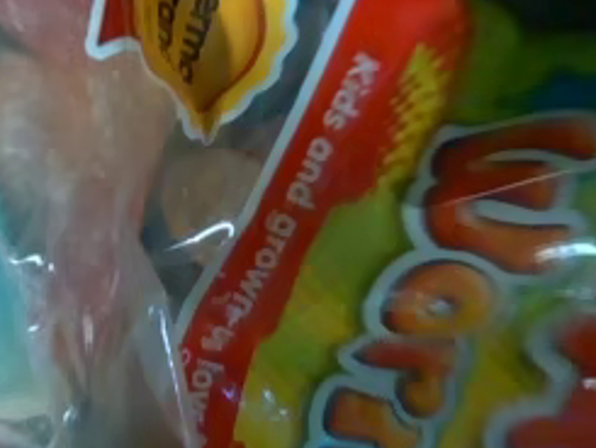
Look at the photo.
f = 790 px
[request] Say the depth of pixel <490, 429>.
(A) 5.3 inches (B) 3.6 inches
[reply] (B) 3.6 inches
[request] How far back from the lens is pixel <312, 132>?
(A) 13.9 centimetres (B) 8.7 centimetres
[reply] (B) 8.7 centimetres
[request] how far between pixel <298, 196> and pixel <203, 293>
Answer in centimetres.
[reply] 1.5 centimetres
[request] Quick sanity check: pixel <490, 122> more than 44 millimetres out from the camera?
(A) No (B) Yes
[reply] (B) Yes
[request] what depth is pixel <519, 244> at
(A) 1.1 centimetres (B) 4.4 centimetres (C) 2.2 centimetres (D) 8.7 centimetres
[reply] (D) 8.7 centimetres
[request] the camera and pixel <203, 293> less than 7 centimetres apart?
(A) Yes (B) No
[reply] (B) No
